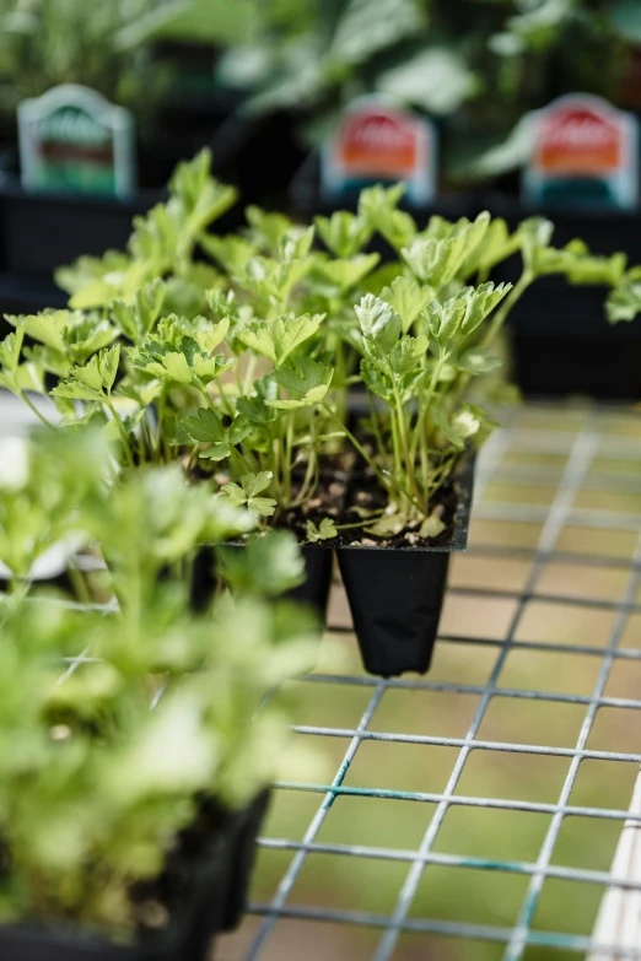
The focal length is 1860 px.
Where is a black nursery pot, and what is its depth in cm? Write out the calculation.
Position in the image: (403, 593)
Opposite edges: (369, 671), (469, 455)
Span in the image = sqrt((469 - 369)^2 + (671 - 455)^2) = 238 px
True span ≈ 10.0 cm
Distance from the camera = focal length * true span / span in the image = 1860 * 10.0 / 238 = 78.2 cm
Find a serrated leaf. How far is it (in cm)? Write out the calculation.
Position in the image: (279, 335)
Opposite edges: (242, 343), (321, 323)
Span in the image = sqrt((321 - 242)^2 + (343 - 323)^2) = 81 px
True span ≈ 3.1 cm
Distance from the camera = focal length * true span / span in the image = 1860 * 3.1 / 81 = 71.2 cm
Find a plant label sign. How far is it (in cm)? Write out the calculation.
Position in the image: (76, 142)
Opposite edges: (19, 114), (133, 172)
Span in the image = sqrt((133 - 19)^2 + (172 - 114)^2) = 128 px
True span ≈ 7.5 cm
Distance from the camera = focal length * true span / span in the image = 1860 * 7.5 / 128 = 109.0 cm
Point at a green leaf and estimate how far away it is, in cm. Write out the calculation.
Position in the image: (431, 80)
Opposite edges: (377, 81), (478, 81)
Span in the image = 478 - 377 = 101 px
True span ≈ 6.2 cm
Distance from the camera = focal length * true span / span in the image = 1860 * 6.2 / 101 = 114.2 cm
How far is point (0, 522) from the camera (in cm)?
66.2
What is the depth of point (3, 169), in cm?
116.0
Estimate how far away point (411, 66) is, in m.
1.16
